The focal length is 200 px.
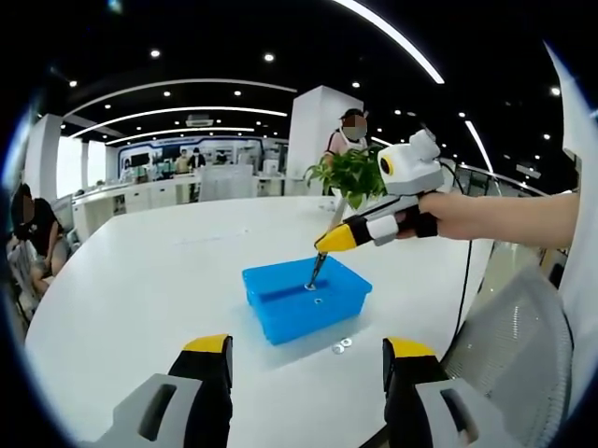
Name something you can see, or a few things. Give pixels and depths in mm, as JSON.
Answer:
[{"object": "table", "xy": [341, 347], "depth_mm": 235}]

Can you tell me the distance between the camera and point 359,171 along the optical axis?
26.61 inches

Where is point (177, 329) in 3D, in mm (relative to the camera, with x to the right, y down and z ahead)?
(-192, 125, 219)

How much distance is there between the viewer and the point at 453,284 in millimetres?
396

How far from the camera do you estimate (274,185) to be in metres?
3.652

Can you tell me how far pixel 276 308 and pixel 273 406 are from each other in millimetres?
160

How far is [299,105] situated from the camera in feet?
9.841

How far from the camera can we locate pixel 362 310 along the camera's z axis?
0.311 meters

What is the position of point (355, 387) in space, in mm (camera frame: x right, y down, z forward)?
(52, 165, 176)

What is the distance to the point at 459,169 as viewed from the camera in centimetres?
399.2

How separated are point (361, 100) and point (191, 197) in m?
3.739

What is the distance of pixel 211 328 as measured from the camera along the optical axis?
0.783ft

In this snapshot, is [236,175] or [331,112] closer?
[236,175]

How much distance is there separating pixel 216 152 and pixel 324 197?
4220mm

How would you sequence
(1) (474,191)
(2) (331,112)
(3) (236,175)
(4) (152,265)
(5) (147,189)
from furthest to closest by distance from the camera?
(1) (474,191) → (2) (331,112) → (5) (147,189) → (3) (236,175) → (4) (152,265)

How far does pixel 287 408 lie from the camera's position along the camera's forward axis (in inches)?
5.83

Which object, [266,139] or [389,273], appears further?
[266,139]

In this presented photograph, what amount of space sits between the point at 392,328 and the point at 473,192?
5.723 meters
